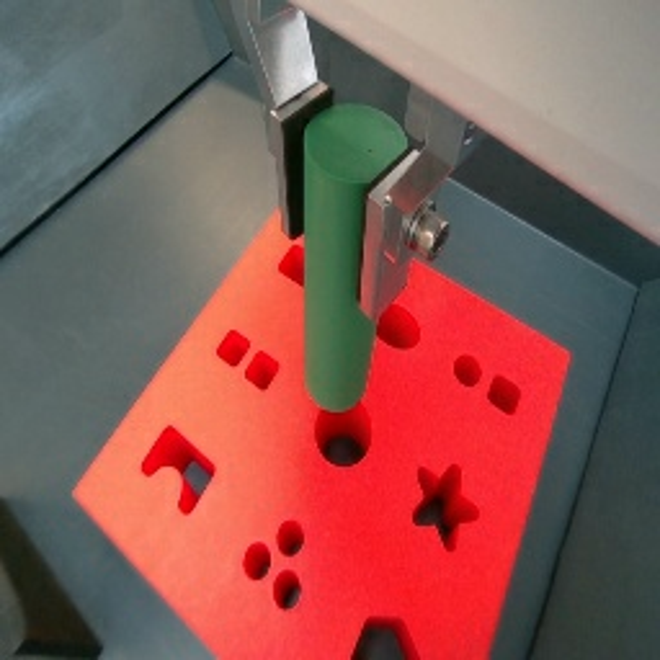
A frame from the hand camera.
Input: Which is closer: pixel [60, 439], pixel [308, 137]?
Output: pixel [308, 137]
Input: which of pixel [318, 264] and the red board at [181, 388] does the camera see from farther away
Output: red board at [181, 388]
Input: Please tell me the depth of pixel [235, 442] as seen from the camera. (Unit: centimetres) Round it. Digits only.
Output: 25
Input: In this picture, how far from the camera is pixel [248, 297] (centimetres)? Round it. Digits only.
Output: 29
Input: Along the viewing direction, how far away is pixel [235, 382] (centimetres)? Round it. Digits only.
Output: 26
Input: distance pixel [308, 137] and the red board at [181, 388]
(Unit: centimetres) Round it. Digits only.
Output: 18
